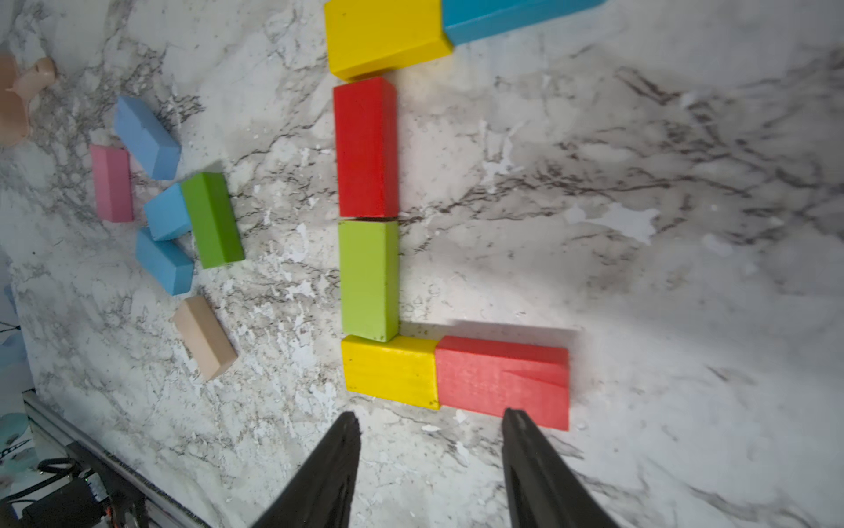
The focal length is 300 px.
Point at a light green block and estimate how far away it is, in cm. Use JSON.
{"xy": [369, 279], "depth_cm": 15.7}
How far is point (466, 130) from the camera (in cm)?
13.8
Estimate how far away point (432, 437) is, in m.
0.175
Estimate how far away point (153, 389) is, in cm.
31.7
